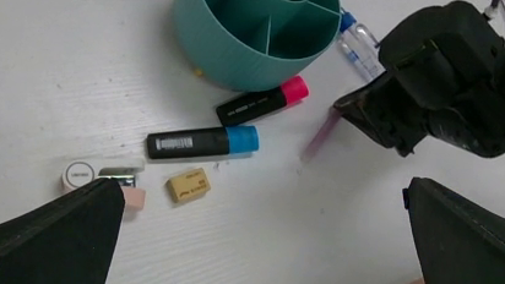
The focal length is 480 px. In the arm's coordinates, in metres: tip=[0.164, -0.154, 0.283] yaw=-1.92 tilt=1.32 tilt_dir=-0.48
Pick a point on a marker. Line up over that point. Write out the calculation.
Marker: pixel (250, 105)
Spot straight below the gripper: (118, 279)
Gap right in the picture ≈ 0.104 m
Gap up in the picture ≈ 0.169 m
Picture right, in the arm's axes = (cos(yaw), sin(yaw)) = (cos(-1.92), sin(-1.92)) = (-0.342, -0.940)
Picture up, in the arm's axes = (-sin(yaw), cos(yaw)) = (0.940, -0.342)
Move = gap right × picture right + gap up × picture up = 0.104 × (-0.342, -0.940) + 0.169 × (0.940, -0.342) = (0.123, -0.156) m
Goal = tip + move = (0.164, -0.154) + (0.123, -0.156) = (0.287, -0.310) m
Distance to move = √(0.123² + (-0.156)²) = 0.199 m
Lined up before the move (within 0.02 m)? 0.199 ≥ 0.02, so no
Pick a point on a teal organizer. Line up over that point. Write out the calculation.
Teal organizer: pixel (232, 14)
Spot straight below the gripper: (118, 279)
Gap right in the picture ≈ 0.061 m
Gap up in the picture ≈ 0.230 m
Picture right, in the arm's axes = (cos(yaw), sin(yaw)) = (cos(-1.92), sin(-1.92)) = (-0.342, -0.940)
Picture up, in the arm's axes = (-sin(yaw), cos(yaw)) = (0.940, -0.342)
Move = gap right × picture right + gap up × picture up = 0.061 × (-0.342, -0.940) + 0.230 × (0.940, -0.342) = (0.195, -0.136) m
Goal = tip + move = (0.164, -0.154) + (0.195, -0.136) = (0.359, -0.290) m
Distance to move = √(0.195² + (-0.136)²) = 0.238 m
Lined up before the move (within 0.02 m)? 0.238 ≥ 0.02, so no
